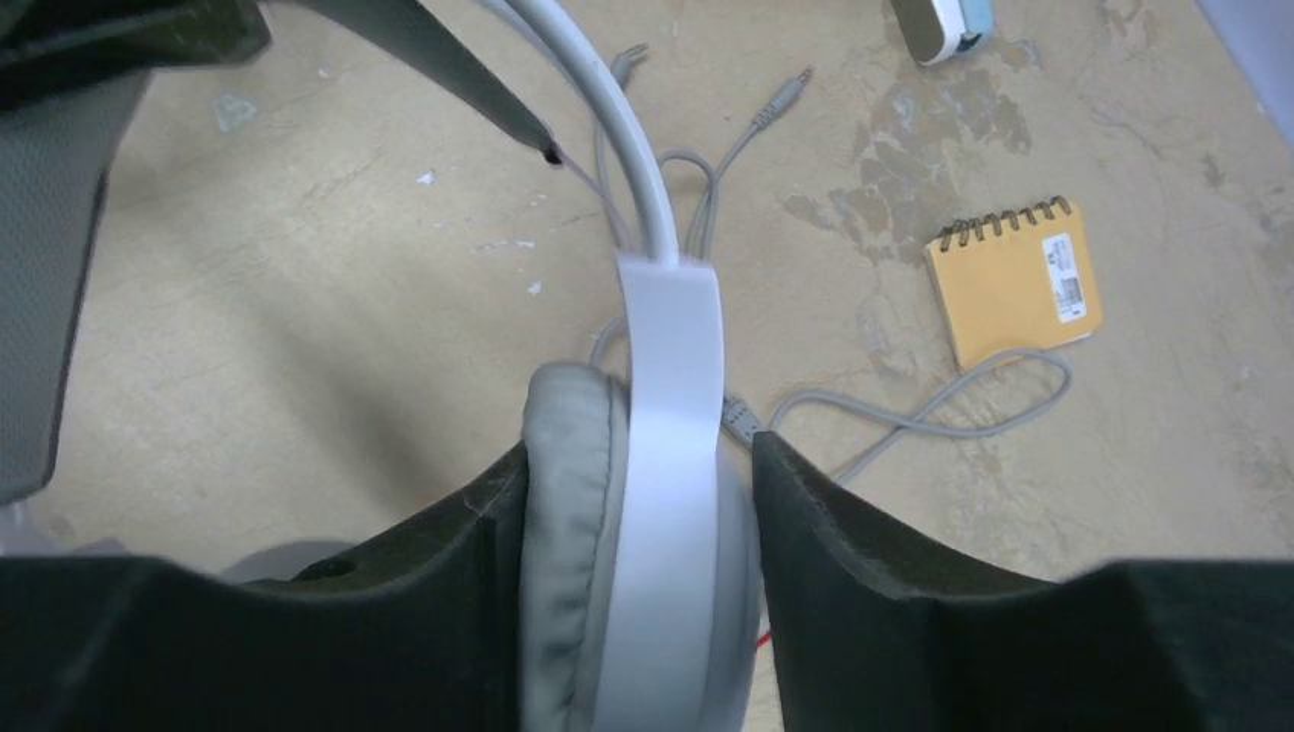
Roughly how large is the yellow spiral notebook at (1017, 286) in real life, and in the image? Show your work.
Physical size ≈ 8.1 cm
Endpoints: (998, 213), (1033, 347)
Size in the image = √((1033 − 998)² + (347 − 213)²) = 138 px
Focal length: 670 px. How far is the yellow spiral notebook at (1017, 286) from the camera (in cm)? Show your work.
Depth = focal length × physical size / size in the image = 670 × 8.1 / 138 = 39.3 cm
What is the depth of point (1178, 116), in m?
0.434
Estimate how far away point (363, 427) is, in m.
0.299
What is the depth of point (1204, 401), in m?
0.428
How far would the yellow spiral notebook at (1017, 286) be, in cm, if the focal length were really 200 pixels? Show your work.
Depth = focal length × physical size / size in the image = 200 × 8.1 / 138 = 11.7 cm
